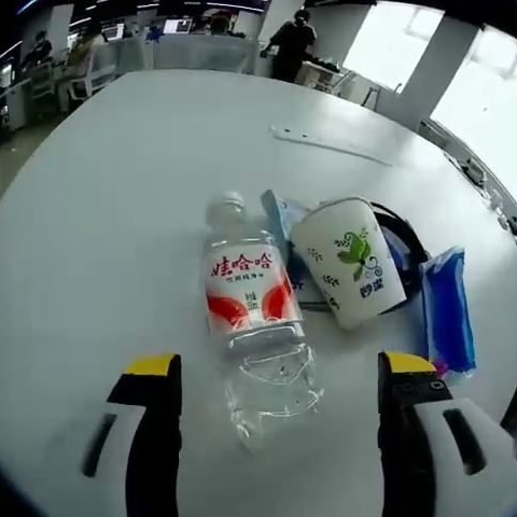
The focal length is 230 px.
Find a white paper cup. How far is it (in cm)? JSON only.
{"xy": [351, 271], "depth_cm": 13.8}
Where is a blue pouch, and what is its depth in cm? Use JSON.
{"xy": [448, 307], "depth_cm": 17.1}
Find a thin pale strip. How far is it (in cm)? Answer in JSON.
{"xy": [330, 144], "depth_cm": 39.6}
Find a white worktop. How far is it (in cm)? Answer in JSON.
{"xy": [123, 194], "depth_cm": 19.1}
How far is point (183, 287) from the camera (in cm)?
16.0
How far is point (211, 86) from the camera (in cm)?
46.4
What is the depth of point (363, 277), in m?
0.14
